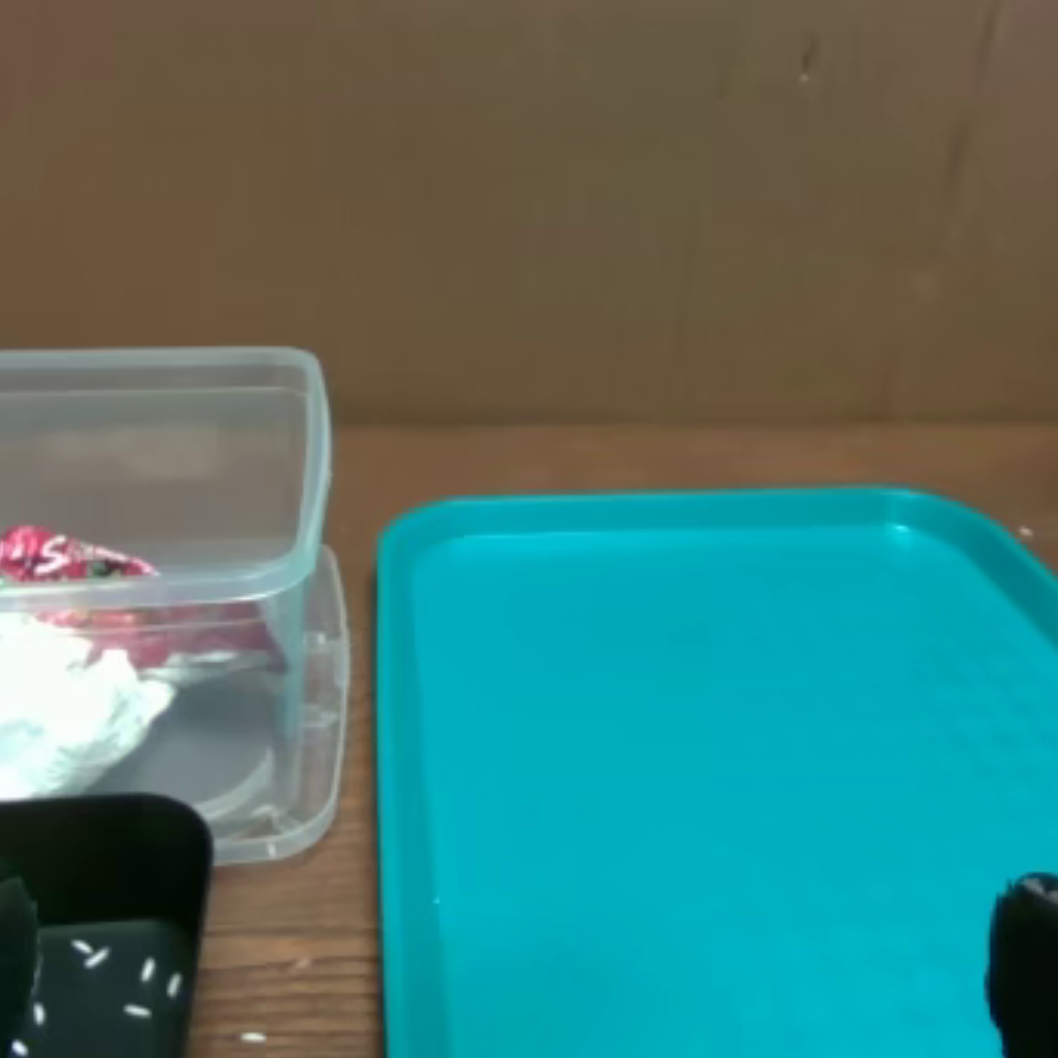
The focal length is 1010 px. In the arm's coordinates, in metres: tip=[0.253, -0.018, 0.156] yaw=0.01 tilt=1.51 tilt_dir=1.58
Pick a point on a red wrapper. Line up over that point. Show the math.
Red wrapper: pixel (199, 638)
Where the gripper would land: below the image
Gap right in the image ~ -0.082 m
Gap up in the image ~ 0.161 m
Image right, in the arm's axes = (cos(yaw), sin(yaw)) = (cos(0.01), sin(0.01)) = (1.000, 0.010)
Image up, in the arm's axes = (-sin(yaw), cos(yaw)) = (-0.010, 1.000)
Move = gap right * image right + gap up * image up = -0.082 * (1.000, 0.010) + 0.161 * (-0.010, 1.000) = (-0.084, 0.160) m
Goal = tip + move = (0.253, -0.018) + (-0.084, 0.160) = (0.169, 0.142) m
Length of the move = sqrt((-0.084)**2 + 0.160**2) = 0.181 m
Lined up already (within 0.02 m)? 0.181 >= 0.02, so no
